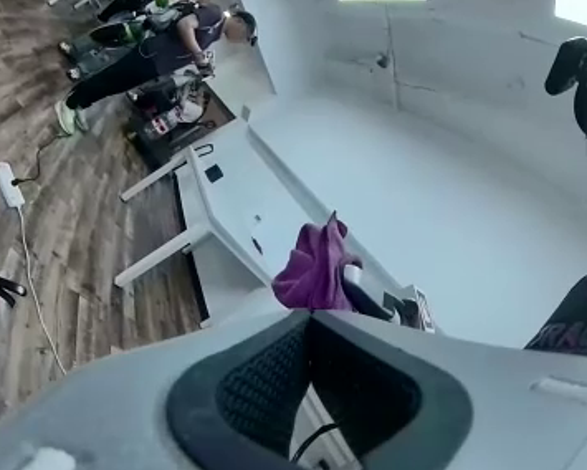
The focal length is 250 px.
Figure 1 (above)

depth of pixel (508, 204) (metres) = 1.6
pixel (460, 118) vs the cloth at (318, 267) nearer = cloth at (318, 267)
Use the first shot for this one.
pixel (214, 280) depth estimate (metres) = 2.3
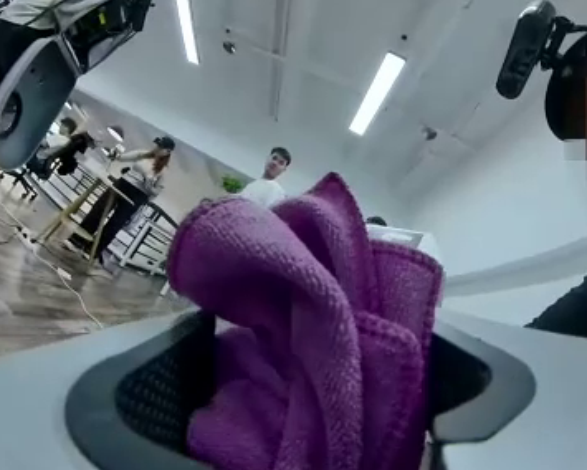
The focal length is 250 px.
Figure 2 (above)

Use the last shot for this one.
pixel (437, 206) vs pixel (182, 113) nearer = pixel (437, 206)
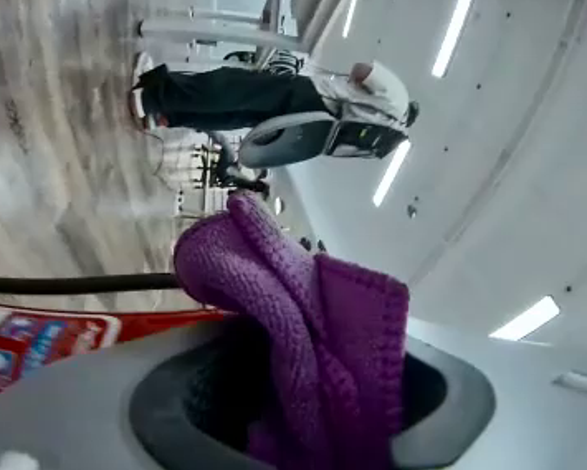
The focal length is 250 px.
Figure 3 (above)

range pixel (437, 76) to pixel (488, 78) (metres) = 0.9
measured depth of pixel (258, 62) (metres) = 2.0
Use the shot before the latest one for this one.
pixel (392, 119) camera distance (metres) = 2.9
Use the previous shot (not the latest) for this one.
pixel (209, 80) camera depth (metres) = 3.8
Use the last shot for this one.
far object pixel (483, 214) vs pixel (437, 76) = pixel (483, 214)
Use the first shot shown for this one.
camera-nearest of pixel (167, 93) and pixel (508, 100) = pixel (508, 100)
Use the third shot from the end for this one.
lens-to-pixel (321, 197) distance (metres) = 2.3
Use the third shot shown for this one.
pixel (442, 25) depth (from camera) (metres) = 2.7
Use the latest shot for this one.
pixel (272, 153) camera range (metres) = 1.1
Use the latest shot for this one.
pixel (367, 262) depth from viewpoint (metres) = 4.9
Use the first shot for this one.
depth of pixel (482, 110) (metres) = 1.8
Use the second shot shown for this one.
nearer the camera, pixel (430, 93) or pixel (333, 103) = pixel (430, 93)
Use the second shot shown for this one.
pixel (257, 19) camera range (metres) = 2.6
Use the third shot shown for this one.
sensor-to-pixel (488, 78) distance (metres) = 2.3
